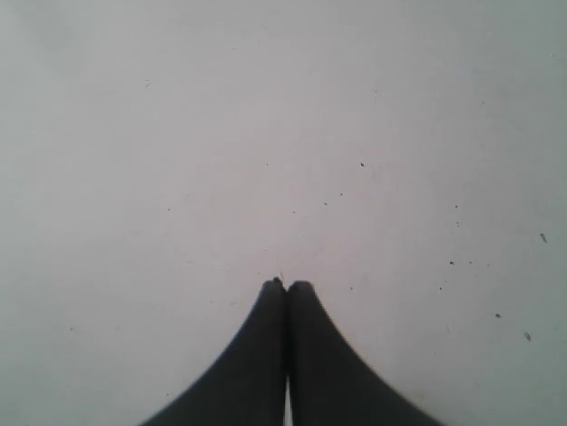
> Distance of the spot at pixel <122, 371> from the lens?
10.0 inches.
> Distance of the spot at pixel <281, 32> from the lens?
20.1 inches.
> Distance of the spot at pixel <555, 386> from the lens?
9.4 inches.
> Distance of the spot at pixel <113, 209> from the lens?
13.4 inches.
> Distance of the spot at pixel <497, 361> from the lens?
9.7 inches.
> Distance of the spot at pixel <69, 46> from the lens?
19.9 inches.
